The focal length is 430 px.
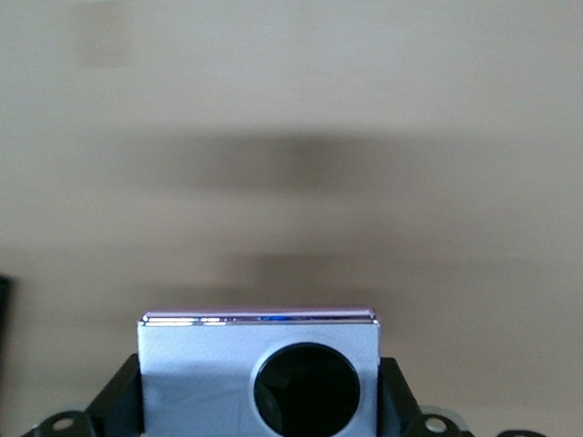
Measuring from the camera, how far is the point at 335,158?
21.8 cm

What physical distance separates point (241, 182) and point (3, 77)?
5.10 inches

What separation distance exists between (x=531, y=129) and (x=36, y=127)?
249 millimetres

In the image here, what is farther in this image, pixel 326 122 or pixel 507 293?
pixel 507 293

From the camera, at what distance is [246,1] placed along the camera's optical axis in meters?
0.198

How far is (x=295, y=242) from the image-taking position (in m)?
0.230

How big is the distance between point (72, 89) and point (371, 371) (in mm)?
191

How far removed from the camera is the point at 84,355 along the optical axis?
25.3 cm

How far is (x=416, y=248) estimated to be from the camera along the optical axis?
229 mm

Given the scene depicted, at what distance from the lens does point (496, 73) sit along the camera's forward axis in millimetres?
204

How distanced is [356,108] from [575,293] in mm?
156

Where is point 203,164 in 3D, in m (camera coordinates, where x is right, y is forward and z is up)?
(-0.045, 0.220, 0.028)

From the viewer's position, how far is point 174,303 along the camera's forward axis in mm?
242

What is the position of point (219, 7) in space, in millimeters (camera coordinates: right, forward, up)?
(-34, 199, 100)

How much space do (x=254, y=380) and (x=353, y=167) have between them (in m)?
0.123

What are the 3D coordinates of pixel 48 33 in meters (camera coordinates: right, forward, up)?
(-0.118, 0.205, 0.090)

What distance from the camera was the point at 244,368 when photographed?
0.426 feet

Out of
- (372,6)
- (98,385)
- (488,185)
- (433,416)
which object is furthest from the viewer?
(98,385)

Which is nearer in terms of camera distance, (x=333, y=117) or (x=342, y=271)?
(x=333, y=117)

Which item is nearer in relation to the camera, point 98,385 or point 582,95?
point 582,95

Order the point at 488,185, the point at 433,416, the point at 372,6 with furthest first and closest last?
the point at 488,185 → the point at 372,6 → the point at 433,416

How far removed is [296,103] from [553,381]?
0.215 meters

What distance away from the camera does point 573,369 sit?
24.6 cm
